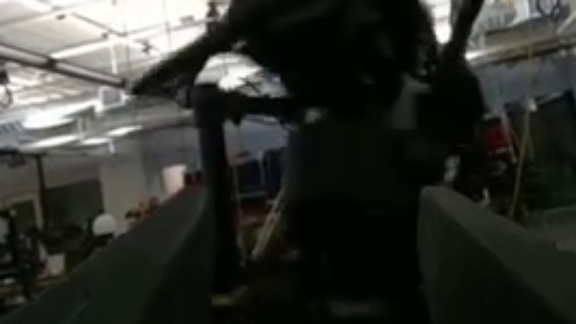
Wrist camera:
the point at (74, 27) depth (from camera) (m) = 5.00
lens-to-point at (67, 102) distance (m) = 5.25
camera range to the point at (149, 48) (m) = 5.38
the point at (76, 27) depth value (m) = 5.00
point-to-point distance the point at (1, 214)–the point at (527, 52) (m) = 3.95
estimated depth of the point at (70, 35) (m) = 5.12
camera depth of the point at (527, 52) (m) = 5.10
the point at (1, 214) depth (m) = 4.91
